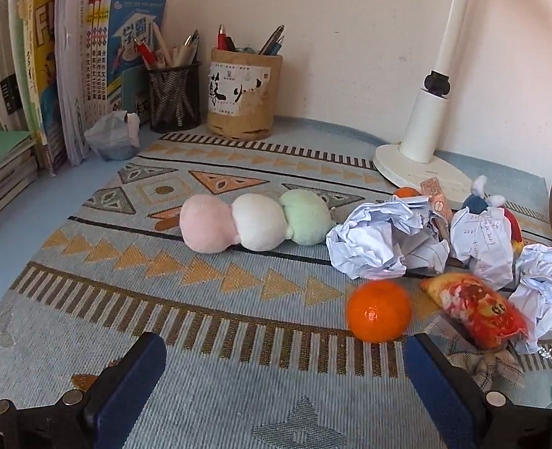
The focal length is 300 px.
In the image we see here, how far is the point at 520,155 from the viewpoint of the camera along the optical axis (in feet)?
1.317

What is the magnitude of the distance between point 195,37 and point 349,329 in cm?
43.7

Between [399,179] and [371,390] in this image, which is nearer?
[371,390]

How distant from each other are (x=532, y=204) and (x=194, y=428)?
59.8cm

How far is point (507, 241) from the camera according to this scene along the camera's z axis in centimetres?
17.7

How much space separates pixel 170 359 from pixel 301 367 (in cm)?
7.0

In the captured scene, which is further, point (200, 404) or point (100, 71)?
point (100, 71)

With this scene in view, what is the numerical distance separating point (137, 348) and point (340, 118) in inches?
17.13

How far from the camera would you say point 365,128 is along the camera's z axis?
0.441m

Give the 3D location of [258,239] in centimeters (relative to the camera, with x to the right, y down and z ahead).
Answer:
(-1.2, 1.0, 20.1)

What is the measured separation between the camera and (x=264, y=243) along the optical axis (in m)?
0.202

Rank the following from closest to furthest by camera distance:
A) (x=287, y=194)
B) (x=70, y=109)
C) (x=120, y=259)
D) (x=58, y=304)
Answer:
(x=58, y=304)
(x=120, y=259)
(x=287, y=194)
(x=70, y=109)

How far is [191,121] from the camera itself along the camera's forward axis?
16.07 inches

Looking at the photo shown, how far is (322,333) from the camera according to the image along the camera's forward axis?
0.533 feet

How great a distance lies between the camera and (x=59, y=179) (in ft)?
0.896

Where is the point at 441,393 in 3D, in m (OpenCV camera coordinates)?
(0.052, 0.051, 0.070)

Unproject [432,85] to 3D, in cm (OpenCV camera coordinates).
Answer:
(20.1, -18.6, 31.9)

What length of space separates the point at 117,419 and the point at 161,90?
40.7cm

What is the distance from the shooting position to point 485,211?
208 millimetres

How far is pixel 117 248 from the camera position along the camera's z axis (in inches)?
7.79

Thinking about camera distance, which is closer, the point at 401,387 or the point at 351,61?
the point at 401,387

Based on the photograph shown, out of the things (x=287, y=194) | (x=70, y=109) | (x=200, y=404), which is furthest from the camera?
(x=70, y=109)

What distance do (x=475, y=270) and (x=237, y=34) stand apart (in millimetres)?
428
